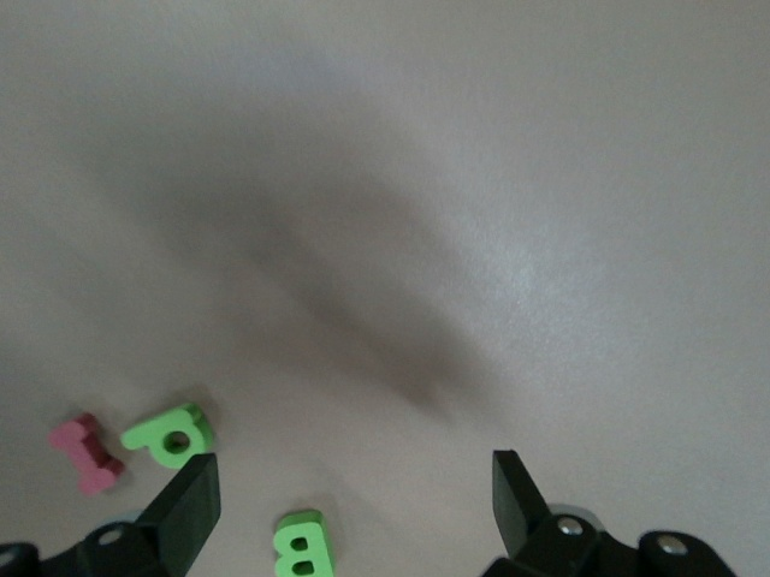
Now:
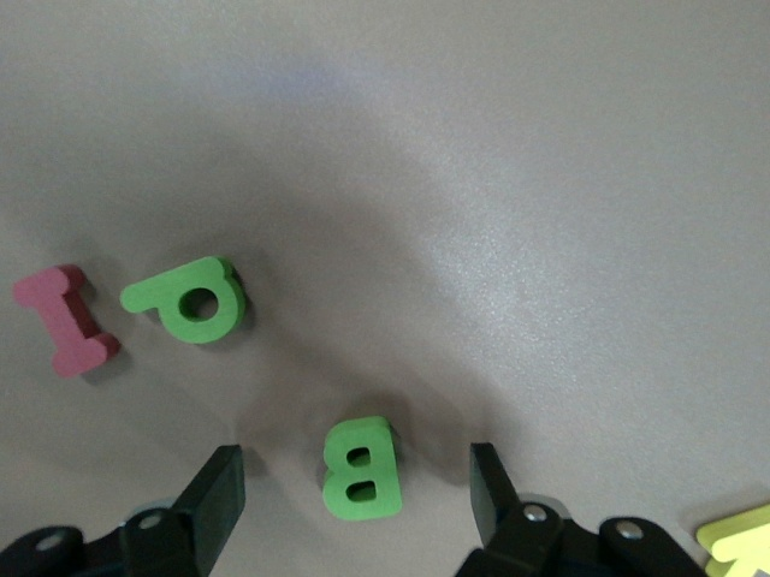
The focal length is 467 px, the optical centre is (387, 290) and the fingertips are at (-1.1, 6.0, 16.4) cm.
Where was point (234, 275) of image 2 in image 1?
[202, 418]
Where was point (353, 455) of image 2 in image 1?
[295, 542]
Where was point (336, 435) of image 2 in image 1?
[282, 527]
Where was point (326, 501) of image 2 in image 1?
[278, 574]
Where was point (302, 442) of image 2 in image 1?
[257, 532]
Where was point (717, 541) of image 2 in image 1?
out of view
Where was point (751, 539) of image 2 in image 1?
out of view
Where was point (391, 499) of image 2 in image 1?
[326, 572]
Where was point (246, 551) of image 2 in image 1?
out of view
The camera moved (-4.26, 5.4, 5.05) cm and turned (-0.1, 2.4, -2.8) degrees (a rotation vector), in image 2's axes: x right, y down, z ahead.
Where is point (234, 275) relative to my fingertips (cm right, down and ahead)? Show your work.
Same point in image 1: (202, 418)
Lens distortion: small
With the camera's turn undone = (202, 418) rotated by (0.1, -2.4, 2.8) degrees = (173, 410)
Parallax in y = 410 - 275 = 135 px
Pixels from centre = 410 - 290 = 120 px
Depth = (focal length * move down - pixels from centre * move ahead) / parallax = (467 * 5.4 - 120 * 5.05) / 135 = (2521.8 - 606) / 135 = 1915.8 / 135 = 14.2 cm
Right of the camera = (x - centre x) * depth / focal length = (234 - 387) * 14.2 / 467 = -4.7 cm
Down from the camera = (y - centre y) * depth / focal length = (275 - 290) * 14.2 / 467 = -0.5 cm
From the fingertips = (right, down, depth) - fingertips = (-4.7, -0.5, 14.2) - (-1.1, 6.0, 16.4) = (-3.6, -6.5, -2.2) cm
Between the fingers? no
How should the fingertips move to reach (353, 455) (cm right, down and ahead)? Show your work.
Same point in image 1: (295, 542)
Lens distortion: small
With the camera's turn undone = (295, 542) rotated by (0.1, -2.4, 2.8) degrees = (262, 538)
Parallax in x = 262 - 353 = -91 px
Pixels from centre = 262 - 387 = -125 px
Depth = (focal length * move right - pixels from centre * move ahead) / parallax = (467 * (-4.26) - (-125) * 5.05) / (-91) = (-1989.42 - (-631.25)) / (-91) = -1358.17 / (-91) = 14.9 cm
Right of the camera = (x - centre x) * depth / focal length = (353 - 387) * 14.9 / 467 = -1.1 cm
Down from the camera = (y - centre y) * depth / focal length = (455 - 290) * 14.9 / 467 = 5.3 cm
From the fingertips = (right, down, depth) - fingertips = (-1.1, 5.3, 14.9) - (-1.1, 6.0, 16.4) = (0.0, -0.7, -1.5) cm
Between the fingers? yes
